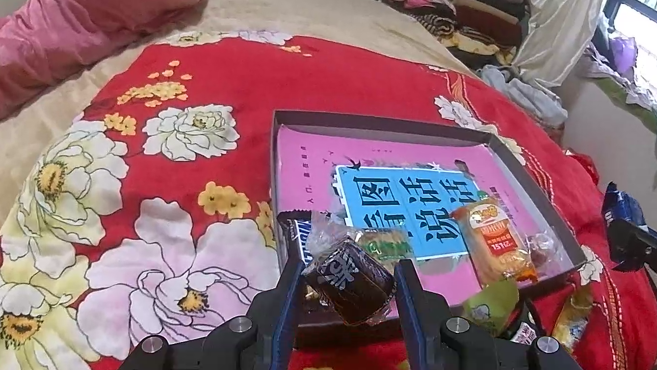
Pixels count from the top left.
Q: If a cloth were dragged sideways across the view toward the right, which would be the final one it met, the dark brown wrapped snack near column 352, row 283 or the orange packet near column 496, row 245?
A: the orange packet
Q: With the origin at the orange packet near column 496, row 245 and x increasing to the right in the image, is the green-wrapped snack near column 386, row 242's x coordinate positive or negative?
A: negative
